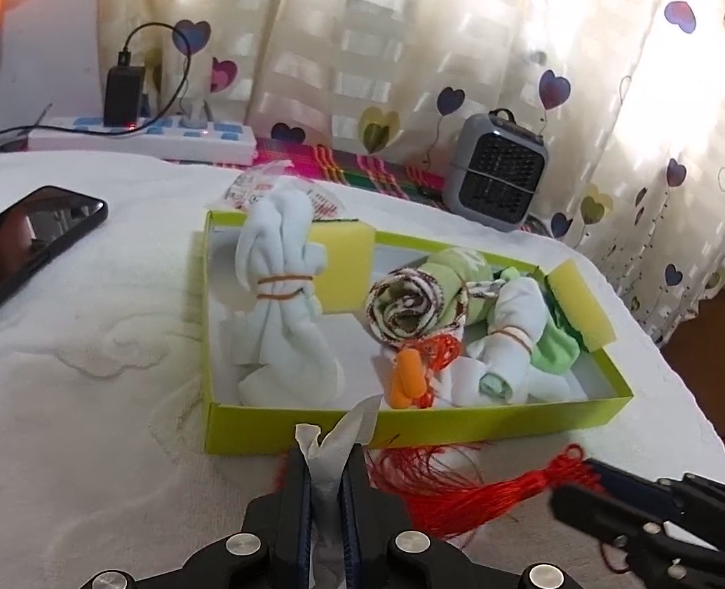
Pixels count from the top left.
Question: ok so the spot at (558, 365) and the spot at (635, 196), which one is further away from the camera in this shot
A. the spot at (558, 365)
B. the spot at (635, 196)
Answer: B

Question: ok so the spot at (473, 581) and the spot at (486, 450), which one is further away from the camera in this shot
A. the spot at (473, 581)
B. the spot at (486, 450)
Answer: B

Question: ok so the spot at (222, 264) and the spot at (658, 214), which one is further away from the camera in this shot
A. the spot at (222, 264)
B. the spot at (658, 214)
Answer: B

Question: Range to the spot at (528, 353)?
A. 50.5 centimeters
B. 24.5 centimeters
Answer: B

